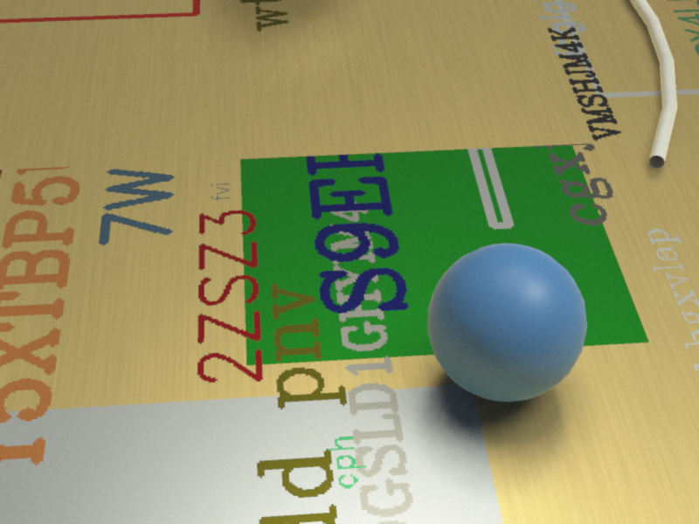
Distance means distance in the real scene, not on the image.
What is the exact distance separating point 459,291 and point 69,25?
0.24 m

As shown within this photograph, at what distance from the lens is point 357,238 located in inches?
14.59

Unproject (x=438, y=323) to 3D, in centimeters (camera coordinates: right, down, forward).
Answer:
(2.3, 1.6, 30.4)

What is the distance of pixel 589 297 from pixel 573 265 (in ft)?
0.05

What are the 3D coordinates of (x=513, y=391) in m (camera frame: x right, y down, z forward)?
(0.043, 0.034, 0.300)

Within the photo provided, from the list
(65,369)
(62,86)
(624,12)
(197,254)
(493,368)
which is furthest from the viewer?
(624,12)

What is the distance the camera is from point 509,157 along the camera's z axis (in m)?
0.40

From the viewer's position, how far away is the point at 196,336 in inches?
13.28

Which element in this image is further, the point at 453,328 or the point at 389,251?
the point at 389,251

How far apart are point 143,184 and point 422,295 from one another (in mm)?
106

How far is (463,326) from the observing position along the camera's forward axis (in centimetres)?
29.6

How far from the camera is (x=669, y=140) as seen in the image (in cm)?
40.7

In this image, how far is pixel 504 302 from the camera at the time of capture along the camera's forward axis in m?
0.29

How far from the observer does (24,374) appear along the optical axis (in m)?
0.33

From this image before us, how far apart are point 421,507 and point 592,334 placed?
0.269 ft

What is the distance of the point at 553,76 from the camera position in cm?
44.3

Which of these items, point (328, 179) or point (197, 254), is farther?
point (328, 179)

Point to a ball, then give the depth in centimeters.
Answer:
(507, 322), 29.1 centimeters
